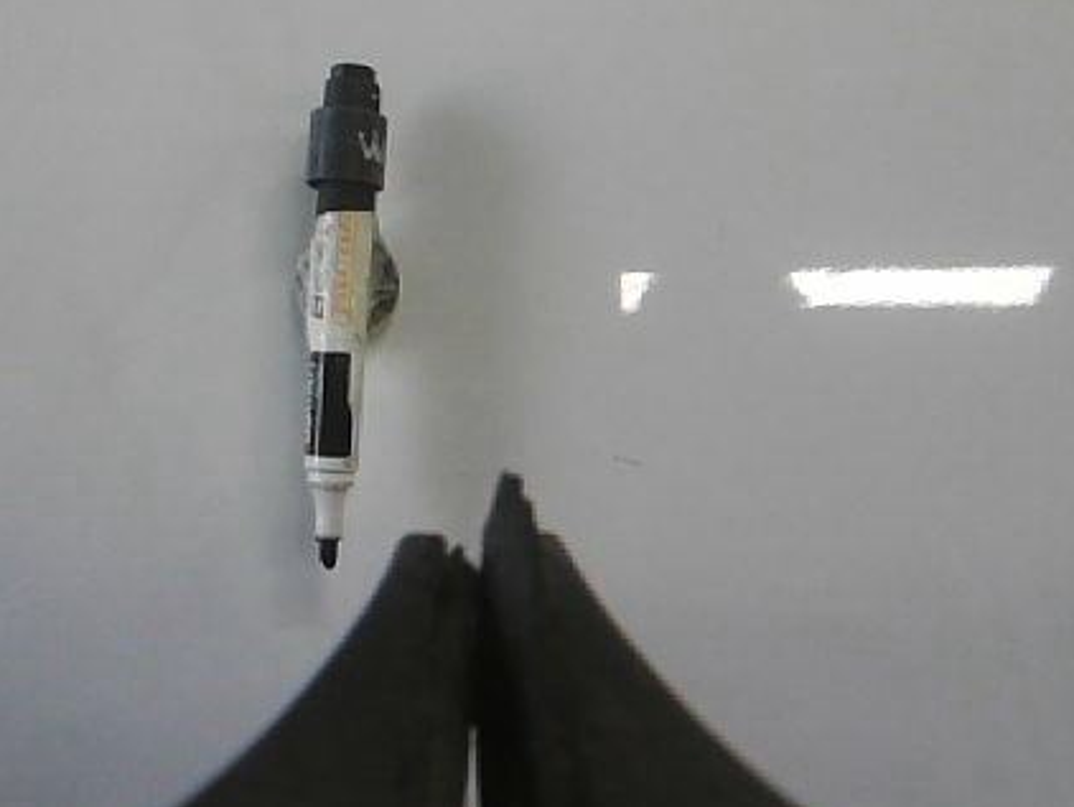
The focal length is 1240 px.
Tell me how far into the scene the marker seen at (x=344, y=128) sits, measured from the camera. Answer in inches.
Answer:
13.4 inches, roughly.
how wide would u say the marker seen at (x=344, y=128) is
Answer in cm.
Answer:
About 1.7 centimetres.
